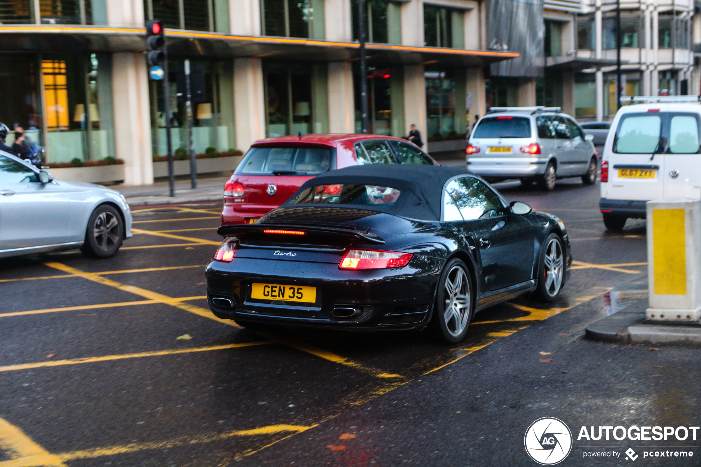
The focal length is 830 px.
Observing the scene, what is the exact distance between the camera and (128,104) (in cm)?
2508

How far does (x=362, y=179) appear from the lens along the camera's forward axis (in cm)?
664

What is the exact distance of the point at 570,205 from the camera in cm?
1675

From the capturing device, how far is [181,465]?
392 centimetres

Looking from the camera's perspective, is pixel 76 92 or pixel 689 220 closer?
pixel 689 220

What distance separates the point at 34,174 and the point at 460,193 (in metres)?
5.77

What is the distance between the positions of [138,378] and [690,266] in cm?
406

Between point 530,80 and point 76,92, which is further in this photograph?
point 530,80

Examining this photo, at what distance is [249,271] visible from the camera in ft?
19.1

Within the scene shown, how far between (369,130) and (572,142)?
14.0 metres

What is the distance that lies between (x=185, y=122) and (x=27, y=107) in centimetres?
504

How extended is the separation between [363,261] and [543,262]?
2.44 m

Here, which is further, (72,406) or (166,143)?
(166,143)

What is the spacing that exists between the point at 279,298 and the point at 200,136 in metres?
22.9

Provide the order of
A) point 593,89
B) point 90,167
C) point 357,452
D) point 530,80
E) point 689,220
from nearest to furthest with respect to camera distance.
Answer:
point 357,452 < point 689,220 < point 90,167 < point 530,80 < point 593,89

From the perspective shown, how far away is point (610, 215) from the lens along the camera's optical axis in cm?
1223

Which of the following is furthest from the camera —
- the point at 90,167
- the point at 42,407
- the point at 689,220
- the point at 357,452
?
the point at 90,167

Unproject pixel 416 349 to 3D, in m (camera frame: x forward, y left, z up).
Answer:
(6.06, -0.49, -0.85)

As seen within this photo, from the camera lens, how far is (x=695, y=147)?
37.2 feet

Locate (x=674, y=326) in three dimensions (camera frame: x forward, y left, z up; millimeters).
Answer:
(6148, -2404, -687)

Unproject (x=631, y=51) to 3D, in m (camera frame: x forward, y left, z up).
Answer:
(59.44, -20.16, 13.03)

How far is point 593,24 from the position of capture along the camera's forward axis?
55906 millimetres

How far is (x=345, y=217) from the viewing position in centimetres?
600
